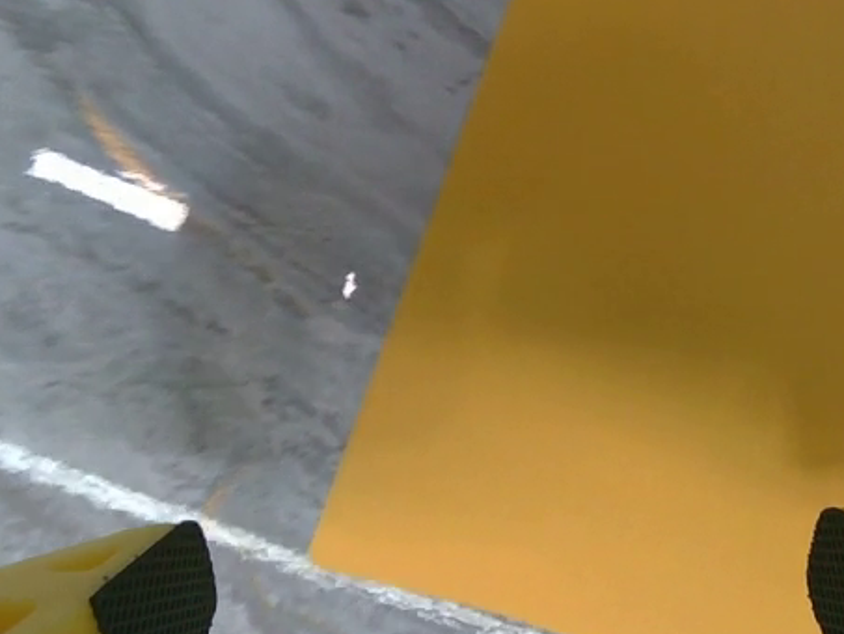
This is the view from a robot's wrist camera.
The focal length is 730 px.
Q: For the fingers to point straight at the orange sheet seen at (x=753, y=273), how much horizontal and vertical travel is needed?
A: Right: 0.032 m, up: 0.031 m
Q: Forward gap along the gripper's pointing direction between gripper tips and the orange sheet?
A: 0.018 m
